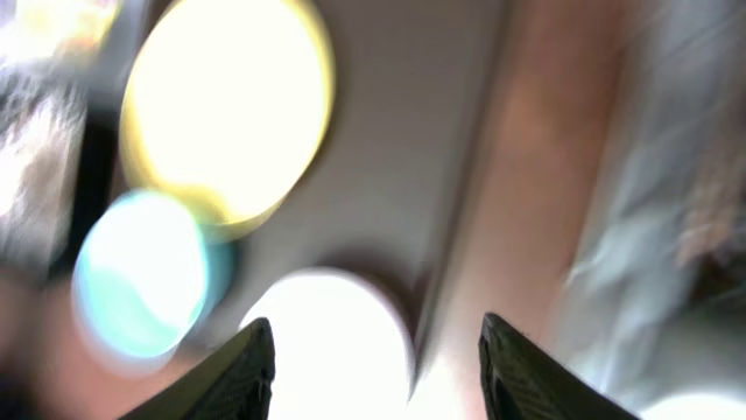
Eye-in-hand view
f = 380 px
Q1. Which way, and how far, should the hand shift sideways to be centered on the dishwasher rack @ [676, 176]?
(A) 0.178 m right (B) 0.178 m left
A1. A

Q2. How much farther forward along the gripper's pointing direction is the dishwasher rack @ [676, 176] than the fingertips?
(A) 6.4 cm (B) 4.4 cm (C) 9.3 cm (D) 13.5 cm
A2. D

